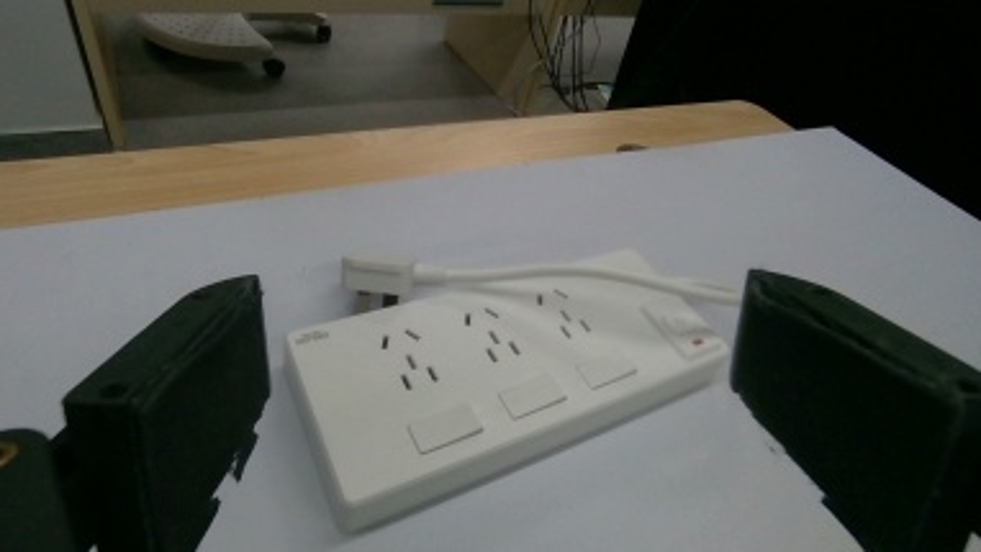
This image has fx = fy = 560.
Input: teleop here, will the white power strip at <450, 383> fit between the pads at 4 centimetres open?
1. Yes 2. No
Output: 2
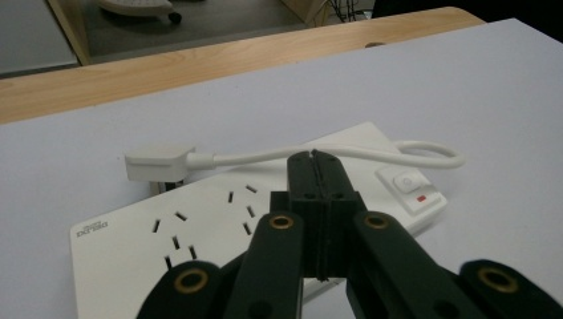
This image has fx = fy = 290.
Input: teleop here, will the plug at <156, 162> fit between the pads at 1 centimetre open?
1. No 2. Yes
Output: 1
